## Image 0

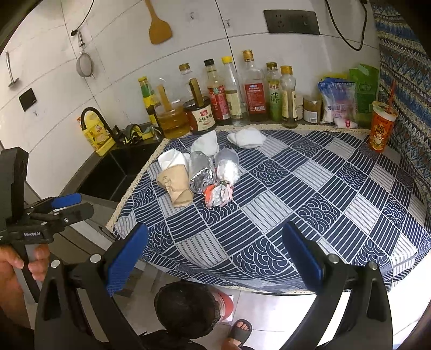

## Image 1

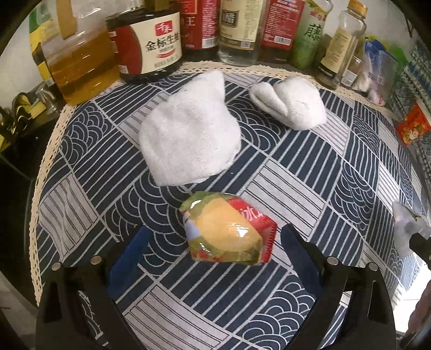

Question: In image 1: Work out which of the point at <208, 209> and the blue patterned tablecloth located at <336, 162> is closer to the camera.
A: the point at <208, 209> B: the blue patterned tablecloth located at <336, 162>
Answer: A

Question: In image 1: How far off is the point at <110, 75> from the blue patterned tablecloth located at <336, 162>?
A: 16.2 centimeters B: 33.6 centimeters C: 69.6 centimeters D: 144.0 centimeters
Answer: B

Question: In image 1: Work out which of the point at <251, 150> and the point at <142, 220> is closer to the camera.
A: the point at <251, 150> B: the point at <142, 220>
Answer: B

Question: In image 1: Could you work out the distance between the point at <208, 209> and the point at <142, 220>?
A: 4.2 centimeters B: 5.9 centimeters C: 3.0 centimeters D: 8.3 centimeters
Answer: B

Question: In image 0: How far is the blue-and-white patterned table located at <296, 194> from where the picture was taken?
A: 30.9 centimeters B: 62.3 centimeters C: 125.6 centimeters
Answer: A

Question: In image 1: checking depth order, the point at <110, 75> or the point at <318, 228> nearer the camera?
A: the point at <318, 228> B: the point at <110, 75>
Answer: A

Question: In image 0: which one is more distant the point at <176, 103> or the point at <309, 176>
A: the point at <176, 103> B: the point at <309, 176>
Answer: A

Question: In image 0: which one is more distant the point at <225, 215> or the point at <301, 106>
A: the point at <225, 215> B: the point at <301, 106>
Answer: B

